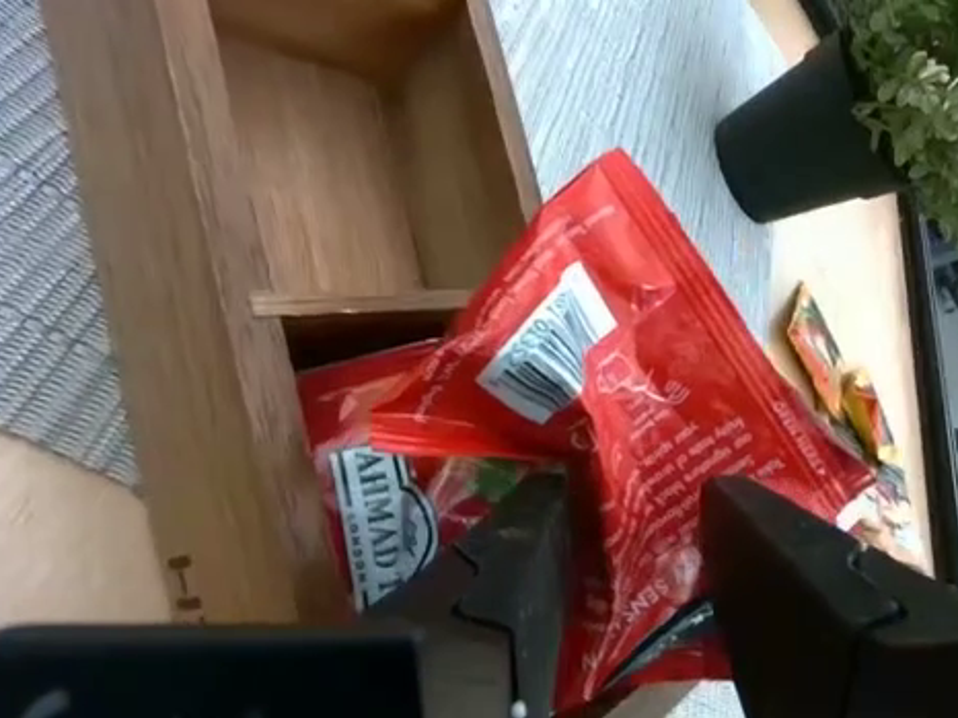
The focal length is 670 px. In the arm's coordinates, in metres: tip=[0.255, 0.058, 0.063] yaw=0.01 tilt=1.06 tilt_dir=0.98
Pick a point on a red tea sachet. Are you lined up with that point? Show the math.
Red tea sachet: pixel (628, 391)
Where the gripper would land, going straight down: (635, 485)
Error right in the picture ~ -0.010 m
Error up in the picture ~ 0.012 m
Picture right, in the arm's axes = (cos(yaw), sin(yaw)) = (cos(0.01), sin(0.01)) = (1.000, 0.010)
Picture up, in the arm's axes = (-sin(yaw), cos(yaw)) = (-0.010, 1.000)
Move = error right * picture right + error up * picture up = -0.010 * (1.000, 0.010) + 0.012 * (-0.010, 1.000) = (-0.010, 0.012) m
Goal = tip + move = (0.255, 0.058) + (-0.010, 0.012) = (0.245, 0.070) m
Length of the move = sqrt((-0.010)**2 + 0.012**2) = 0.016 m
Lined up (within 0.02 m)? 0.016 < 0.02, so yes
